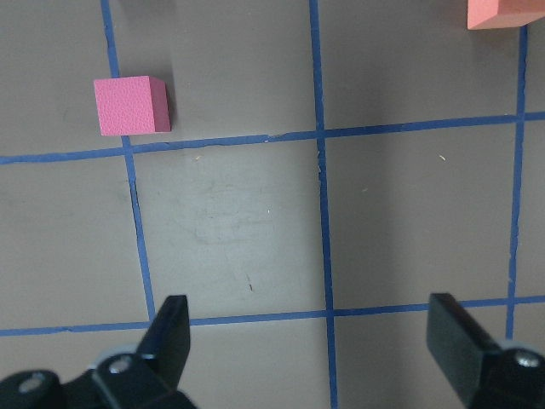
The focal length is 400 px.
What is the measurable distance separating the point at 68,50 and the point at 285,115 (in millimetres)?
270

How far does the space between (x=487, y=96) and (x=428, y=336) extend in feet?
1.38

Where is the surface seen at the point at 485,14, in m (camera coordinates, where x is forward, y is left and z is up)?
(0.419, -0.218, 0.200)

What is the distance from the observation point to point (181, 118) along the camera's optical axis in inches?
19.15

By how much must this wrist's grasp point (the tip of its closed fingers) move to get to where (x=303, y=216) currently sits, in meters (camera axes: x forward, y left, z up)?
(0.350, -0.019, 0.021)

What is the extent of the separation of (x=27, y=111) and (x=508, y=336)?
0.69m

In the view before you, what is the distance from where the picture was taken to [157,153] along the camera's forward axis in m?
0.50

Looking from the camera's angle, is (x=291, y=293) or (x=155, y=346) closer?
(x=155, y=346)

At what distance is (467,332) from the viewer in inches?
4.47

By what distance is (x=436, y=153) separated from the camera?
489 mm

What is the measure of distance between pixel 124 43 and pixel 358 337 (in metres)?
0.48

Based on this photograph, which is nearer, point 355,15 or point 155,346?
point 155,346

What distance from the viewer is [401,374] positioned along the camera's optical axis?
55.2 centimetres

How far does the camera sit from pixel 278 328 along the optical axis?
1.778ft

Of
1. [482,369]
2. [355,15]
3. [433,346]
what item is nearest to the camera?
[482,369]

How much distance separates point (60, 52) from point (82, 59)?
2.7 centimetres

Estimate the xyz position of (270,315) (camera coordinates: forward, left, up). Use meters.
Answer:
(0.538, 0.012, -0.152)

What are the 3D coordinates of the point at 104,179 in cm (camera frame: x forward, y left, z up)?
(50.4, 22.2, 3.0)

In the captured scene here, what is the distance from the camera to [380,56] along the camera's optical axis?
46.7 cm

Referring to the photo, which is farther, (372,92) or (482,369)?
(372,92)

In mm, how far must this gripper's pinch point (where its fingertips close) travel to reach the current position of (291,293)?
381

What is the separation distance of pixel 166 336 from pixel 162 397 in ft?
0.13

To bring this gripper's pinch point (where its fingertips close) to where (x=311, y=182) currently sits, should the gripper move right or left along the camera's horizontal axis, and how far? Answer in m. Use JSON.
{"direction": "right", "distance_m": 0.028}

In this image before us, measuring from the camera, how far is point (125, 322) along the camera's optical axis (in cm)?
54.4

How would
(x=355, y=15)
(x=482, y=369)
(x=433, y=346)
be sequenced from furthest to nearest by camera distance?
(x=355, y=15) → (x=433, y=346) → (x=482, y=369)

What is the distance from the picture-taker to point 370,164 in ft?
1.62

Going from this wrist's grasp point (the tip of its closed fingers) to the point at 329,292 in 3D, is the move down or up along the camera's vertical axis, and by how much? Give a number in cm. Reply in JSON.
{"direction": "down", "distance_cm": 8.0}
